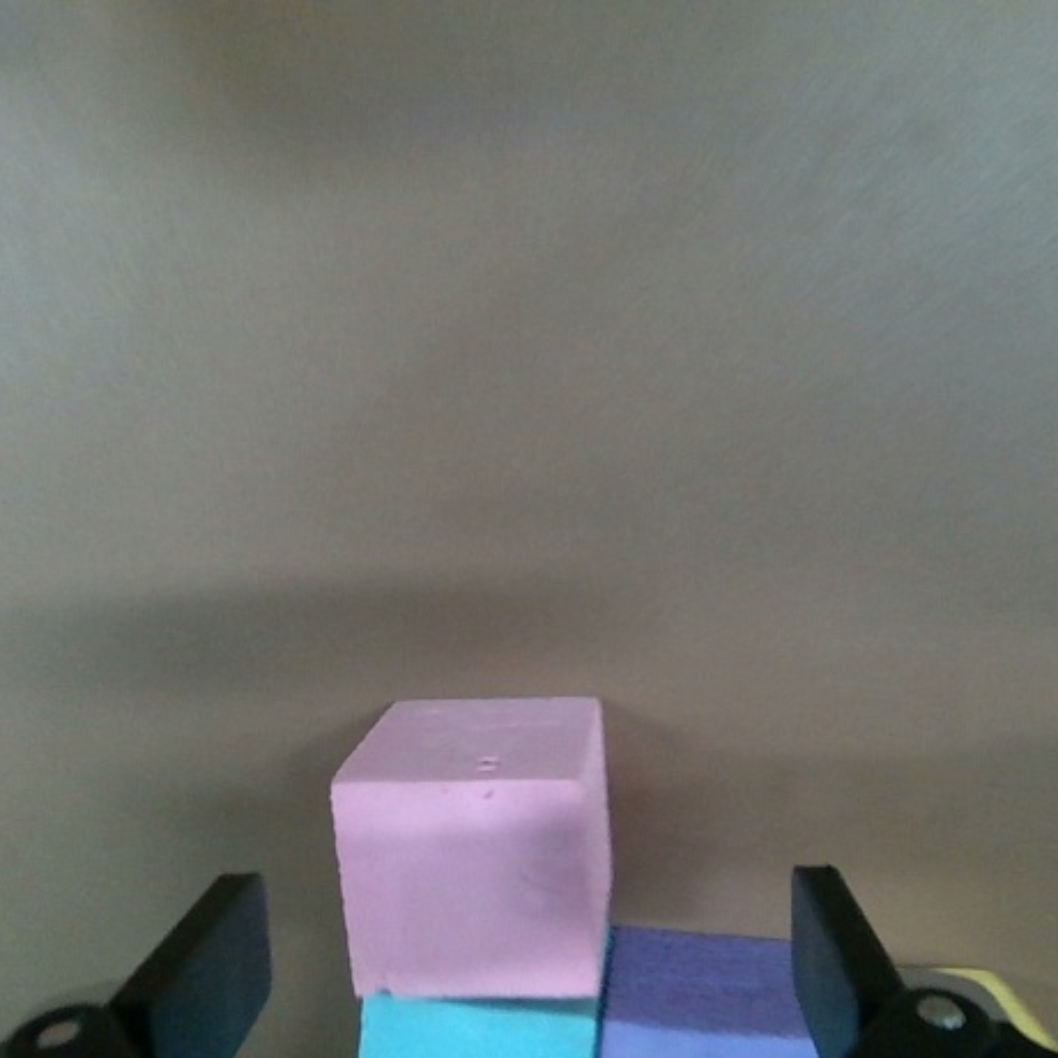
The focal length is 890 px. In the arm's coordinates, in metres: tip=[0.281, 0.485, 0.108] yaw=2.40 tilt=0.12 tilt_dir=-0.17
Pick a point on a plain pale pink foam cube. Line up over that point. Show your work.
Plain pale pink foam cube: at (465, 803)
Spot straight below the gripper: (573, 741)
Error right in the image ≈ -0.025 m
Error up in the image ≈ -0.010 m
Image right, in the arm's axes = (cos(yaw), sin(yaw)) = (cos(2.40), sin(2.40)) = (-0.737, 0.675)
Image up, in the arm's axes = (-sin(yaw), cos(yaw)) = (-0.675, -0.737)
Move = error right × image right + error up × image up = -0.025 × (-0.737, 0.675) + (-0.010) × (-0.675, -0.737) = (0.025, -0.010) m
Target = tip + move = (0.281, 0.485) + (0.025, -0.010) = (0.306, 0.475) m
Distance to move = √(0.025² + (-0.010)²) = 0.027 m
Lined up already (within 0.02 m)? 0.027 ≥ 0.02, so no
